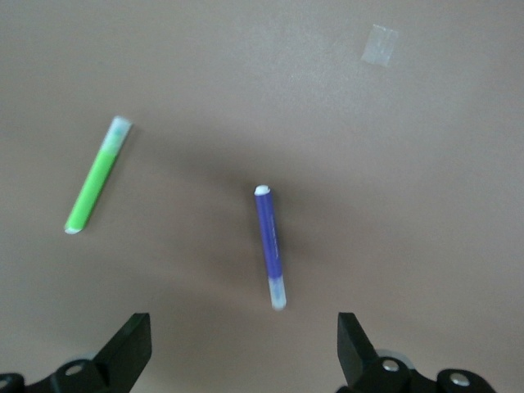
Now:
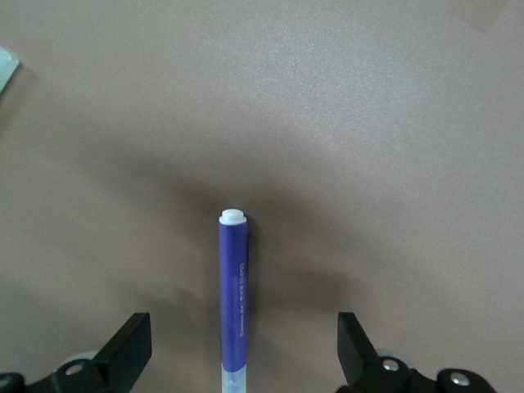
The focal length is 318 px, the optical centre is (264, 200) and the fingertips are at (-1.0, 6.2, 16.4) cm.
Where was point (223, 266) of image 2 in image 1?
[261, 221]
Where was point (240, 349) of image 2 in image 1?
[277, 265]
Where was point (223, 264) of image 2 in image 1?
[261, 220]
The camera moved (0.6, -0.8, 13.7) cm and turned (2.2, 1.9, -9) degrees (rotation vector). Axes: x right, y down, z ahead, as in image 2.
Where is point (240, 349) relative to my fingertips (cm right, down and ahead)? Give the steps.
Same point in image 1: (277, 265)
Lens distortion: small
Corrected for the turn = (277, 265) rotated by (-2.2, -1.9, 9) degrees = (255, 278)
Parallax in y = 278 - 349 = -71 px
Pixels from centre = 278 - 200 = 78 px
Depth = (focal length × move down - pixels from centre × move ahead) / parallax = (318 × (-0.8) - 78 × 13.7) / (-71) = (-254.4 - 1068.6) / (-71) = -1323 / (-71) = 18.6 cm
Right of the camera = (x - centre x) × depth / focal length = (240 - 264) × 18.6 / 318 = -1.4 cm
Down from the camera = (y - centre y) × depth / focal length = (349 - 200) × 18.6 / 318 = 8.7 cm
From the fingertips = (right, down, depth) - fingertips = (-1.4, 8.7, 18.6) - (-1.0, 6.2, 16.4) = (-0.4, 2.5, 2.2) cm
Between the fingers? no
